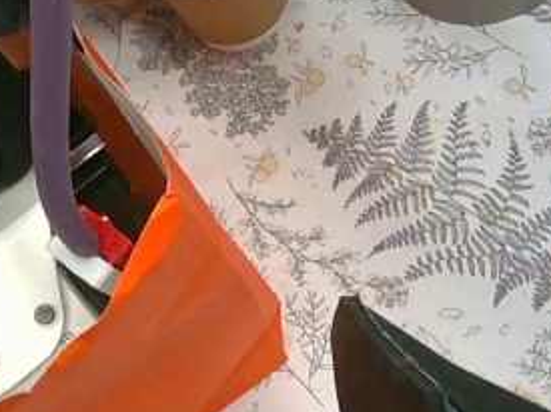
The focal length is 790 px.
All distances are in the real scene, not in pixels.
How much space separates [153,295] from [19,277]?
0.04 m

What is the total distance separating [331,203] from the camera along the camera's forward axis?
44.5cm

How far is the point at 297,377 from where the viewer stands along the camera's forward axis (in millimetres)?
416

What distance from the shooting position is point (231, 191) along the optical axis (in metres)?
0.46

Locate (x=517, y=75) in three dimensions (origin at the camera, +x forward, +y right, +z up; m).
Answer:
(0.454, 0.131, 0.072)

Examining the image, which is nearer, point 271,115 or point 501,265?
point 501,265

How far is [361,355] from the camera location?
0.13 m

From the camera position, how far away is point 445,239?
16.89 inches

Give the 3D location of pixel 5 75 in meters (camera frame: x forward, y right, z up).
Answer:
(0.247, -0.088, 0.043)

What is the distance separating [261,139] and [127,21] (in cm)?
12.8

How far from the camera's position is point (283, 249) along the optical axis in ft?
1.45

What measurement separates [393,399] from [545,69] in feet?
1.23

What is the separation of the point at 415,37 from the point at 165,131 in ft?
0.51

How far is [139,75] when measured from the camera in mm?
494

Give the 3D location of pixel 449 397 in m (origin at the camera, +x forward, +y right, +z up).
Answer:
(0.100, 0.021, -0.024)

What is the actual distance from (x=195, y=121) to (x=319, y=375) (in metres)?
0.17

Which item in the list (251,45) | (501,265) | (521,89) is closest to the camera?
(501,265)

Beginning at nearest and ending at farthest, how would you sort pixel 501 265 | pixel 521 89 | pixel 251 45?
pixel 501 265, pixel 521 89, pixel 251 45

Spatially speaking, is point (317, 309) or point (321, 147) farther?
point (321, 147)

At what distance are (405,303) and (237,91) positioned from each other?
0.527 feet

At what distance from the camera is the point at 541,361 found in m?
0.40

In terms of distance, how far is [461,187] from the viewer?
43.7cm

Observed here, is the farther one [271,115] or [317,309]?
[271,115]
